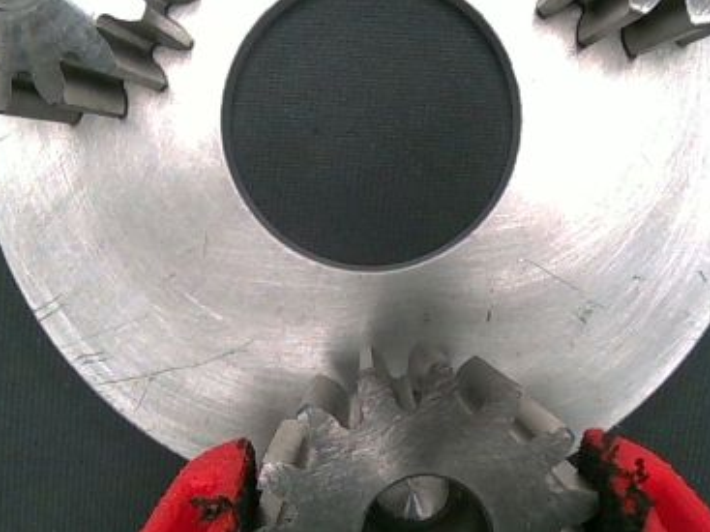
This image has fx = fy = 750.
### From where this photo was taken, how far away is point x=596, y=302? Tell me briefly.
The range from the camera to point x=596, y=302 is 12.9 cm.

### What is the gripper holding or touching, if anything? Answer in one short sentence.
The gripper is holding a metal gear between its red fingertips.

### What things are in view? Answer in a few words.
Metal plate with a hole, gears, red gripper fingers, dark surface

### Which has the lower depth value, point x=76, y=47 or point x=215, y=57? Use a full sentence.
Between point x=76, y=47 and point x=215, y=57, the one closer to the camera is point x=76, y=47.

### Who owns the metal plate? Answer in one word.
Unknown

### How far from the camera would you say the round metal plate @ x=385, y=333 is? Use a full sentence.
The camera's distance to the round metal plate @ x=385, y=333 comes out to 13.1 cm.

